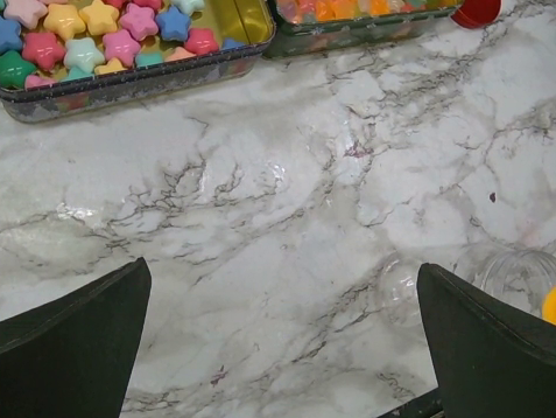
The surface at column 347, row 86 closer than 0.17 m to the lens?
no
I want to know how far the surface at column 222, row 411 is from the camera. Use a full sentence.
The photo places the surface at column 222, row 411 at a depth of 0.314 m.
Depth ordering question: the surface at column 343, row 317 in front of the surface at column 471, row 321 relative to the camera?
no
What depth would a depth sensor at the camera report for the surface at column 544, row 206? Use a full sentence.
The surface at column 544, row 206 has a depth from the camera of 0.439 m.
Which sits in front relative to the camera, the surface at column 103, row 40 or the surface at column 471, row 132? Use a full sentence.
Of the surface at column 103, row 40 and the surface at column 471, row 132, the shallower in depth is the surface at column 103, row 40.
